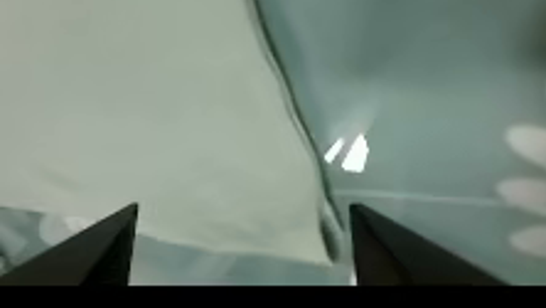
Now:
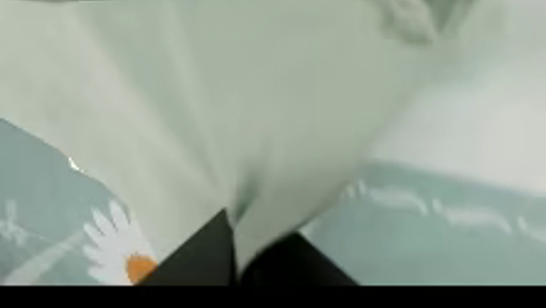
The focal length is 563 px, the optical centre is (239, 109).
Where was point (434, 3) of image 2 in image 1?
out of view
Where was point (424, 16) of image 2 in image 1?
out of view
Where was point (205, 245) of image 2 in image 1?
on the gripper
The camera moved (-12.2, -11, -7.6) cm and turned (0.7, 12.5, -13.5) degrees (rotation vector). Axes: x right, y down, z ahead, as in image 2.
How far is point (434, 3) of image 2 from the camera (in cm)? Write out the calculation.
In image 1: out of view, so can't triangulate
Depth by eye ≈ 21.6 cm
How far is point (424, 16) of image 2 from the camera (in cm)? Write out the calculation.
In image 1: out of view, so can't triangulate
Depth by eye ≈ 22.0 cm
